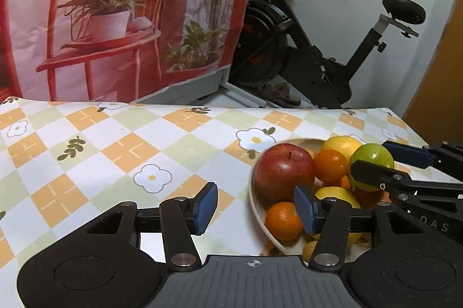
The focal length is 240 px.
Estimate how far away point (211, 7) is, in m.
0.926
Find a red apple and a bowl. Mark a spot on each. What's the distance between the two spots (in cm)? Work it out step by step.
Red apple: pixel (285, 165), depth ≈ 22.0 cm
Bowl: pixel (260, 205), depth ≈ 22.7 cm
Gap in the image plane ≈ 4.7 cm
Depth gap = 22.7 - 22.0 = 0.7 cm
Straight-line distance = √(gap in the image plane² + depth gap²) = √(4.7² + 0.7²) = 4.8 cm
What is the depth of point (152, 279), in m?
0.048
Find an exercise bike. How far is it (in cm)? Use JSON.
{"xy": [264, 54], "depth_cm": 127.0}
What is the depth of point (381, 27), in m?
0.900
